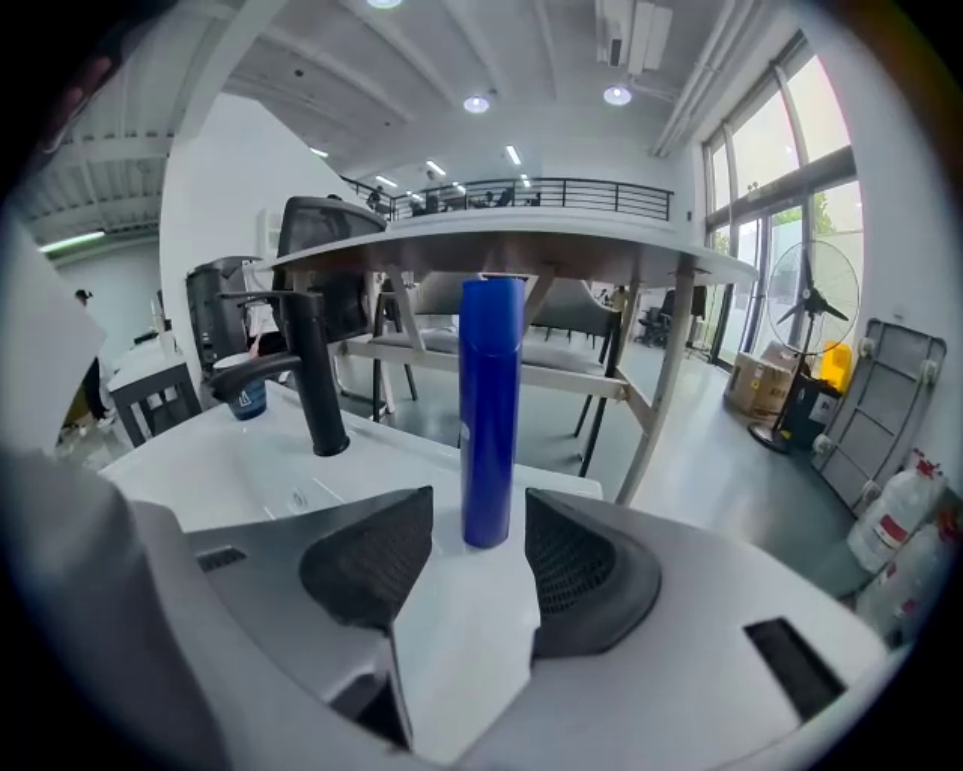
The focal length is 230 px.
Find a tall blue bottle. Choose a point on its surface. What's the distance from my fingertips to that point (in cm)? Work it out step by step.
Where the fingertips would meet: pixel (468, 487), depth ≈ 10.7 cm
Tall blue bottle: pixel (492, 407), depth ≈ 10.6 cm
Forward = object depth - fingertip depth = 10.6 - 10.7 = -0.1 cm
Right of the fingertips ≈ 1.2 cm
Down from the fingertips ≈ -4.0 cm
Distance = √(forward² + right² + down²) = √((-0.1)² + 1.2² + (-4.0)²) = 4.2 cm
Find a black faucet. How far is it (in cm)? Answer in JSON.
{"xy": [313, 377], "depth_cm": 19.2}
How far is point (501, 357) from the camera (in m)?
0.099
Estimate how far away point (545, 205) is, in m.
4.355
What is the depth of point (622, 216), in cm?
373.1
